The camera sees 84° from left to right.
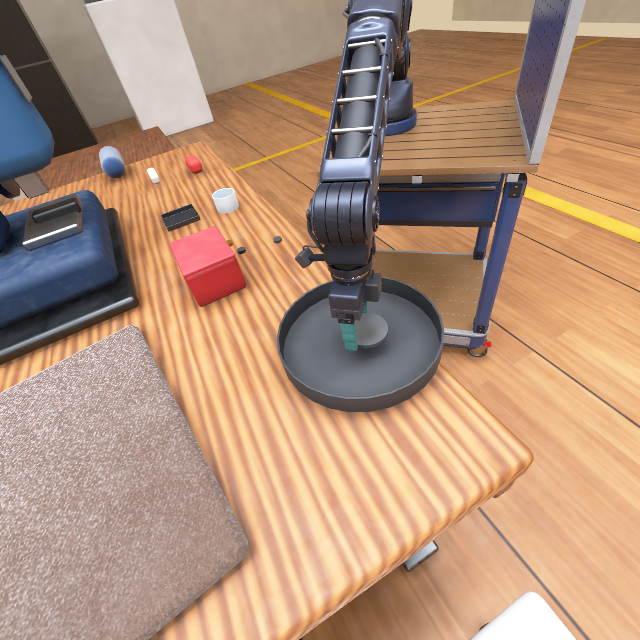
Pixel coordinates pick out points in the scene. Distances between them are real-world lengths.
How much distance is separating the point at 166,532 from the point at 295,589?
181 millimetres

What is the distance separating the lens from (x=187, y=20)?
211.75 inches

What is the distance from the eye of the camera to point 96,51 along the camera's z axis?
5.107m

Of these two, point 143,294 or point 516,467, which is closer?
point 516,467

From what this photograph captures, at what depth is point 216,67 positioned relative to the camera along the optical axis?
5886 mm

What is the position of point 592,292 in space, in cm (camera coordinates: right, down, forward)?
(130.5, -13.2, 170.0)

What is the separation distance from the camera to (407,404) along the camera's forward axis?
22.52 inches

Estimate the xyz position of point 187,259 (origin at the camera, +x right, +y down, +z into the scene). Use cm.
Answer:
(-29.5, -13.5, 79.0)

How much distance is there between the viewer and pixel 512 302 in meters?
1.732

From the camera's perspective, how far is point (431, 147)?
43.78 inches

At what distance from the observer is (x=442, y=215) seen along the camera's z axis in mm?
1420

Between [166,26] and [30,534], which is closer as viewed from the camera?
[30,534]

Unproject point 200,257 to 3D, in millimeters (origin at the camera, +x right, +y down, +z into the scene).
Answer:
(-265, -139, 788)

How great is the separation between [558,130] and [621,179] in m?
0.949

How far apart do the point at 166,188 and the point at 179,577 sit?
1.307 meters

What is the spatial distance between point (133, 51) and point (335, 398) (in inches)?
201.80

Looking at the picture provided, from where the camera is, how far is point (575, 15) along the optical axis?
0.721m

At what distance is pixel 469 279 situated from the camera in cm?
165.6

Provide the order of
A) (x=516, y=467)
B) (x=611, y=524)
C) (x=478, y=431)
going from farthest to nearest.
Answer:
(x=611, y=524)
(x=478, y=431)
(x=516, y=467)

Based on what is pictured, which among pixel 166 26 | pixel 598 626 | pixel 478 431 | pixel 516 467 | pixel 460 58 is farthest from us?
pixel 460 58

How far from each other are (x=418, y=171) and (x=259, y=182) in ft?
7.999

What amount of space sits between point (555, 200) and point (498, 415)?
5.522 feet
